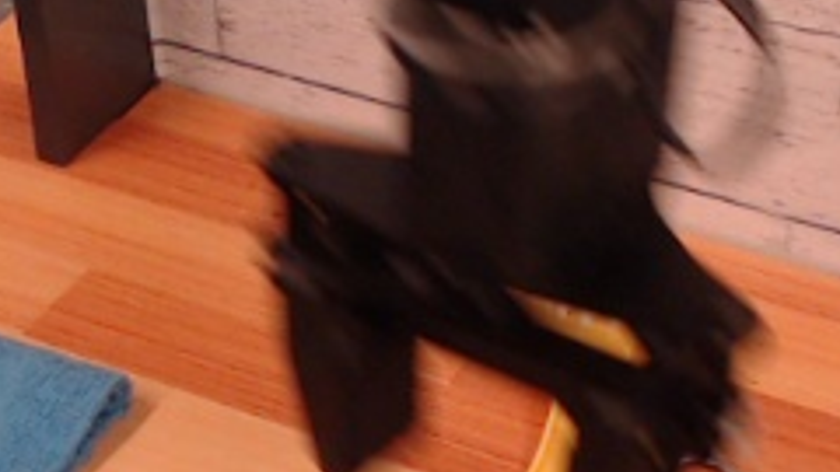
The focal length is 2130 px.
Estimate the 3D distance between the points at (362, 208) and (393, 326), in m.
0.029
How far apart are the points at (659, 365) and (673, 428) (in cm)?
1.1
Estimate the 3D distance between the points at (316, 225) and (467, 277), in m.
0.042
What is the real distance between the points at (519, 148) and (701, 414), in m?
0.057
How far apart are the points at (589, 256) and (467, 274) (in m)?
0.022
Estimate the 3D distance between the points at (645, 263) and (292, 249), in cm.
6.8
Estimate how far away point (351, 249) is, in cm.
39.9
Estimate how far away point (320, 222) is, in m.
0.395
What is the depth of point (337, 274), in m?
0.395
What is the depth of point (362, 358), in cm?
41.1
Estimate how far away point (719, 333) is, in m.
0.357
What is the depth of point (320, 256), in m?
0.393
